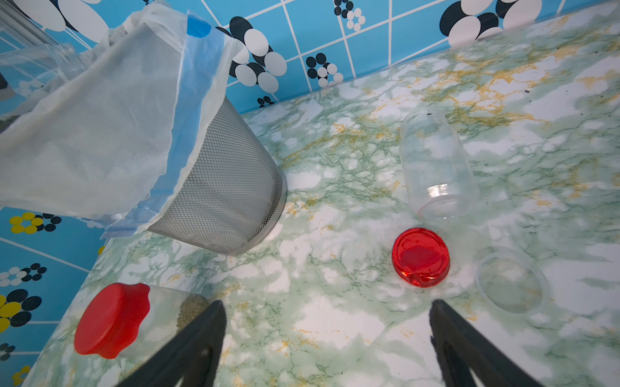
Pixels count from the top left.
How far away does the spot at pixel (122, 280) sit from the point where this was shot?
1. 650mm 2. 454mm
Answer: 2
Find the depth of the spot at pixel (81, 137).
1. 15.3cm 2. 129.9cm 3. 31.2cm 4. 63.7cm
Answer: 1
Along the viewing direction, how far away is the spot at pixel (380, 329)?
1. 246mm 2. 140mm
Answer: 1
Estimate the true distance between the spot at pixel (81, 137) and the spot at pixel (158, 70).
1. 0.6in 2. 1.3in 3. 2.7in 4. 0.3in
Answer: 3
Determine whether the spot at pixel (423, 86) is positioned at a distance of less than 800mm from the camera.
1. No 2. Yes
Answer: 2
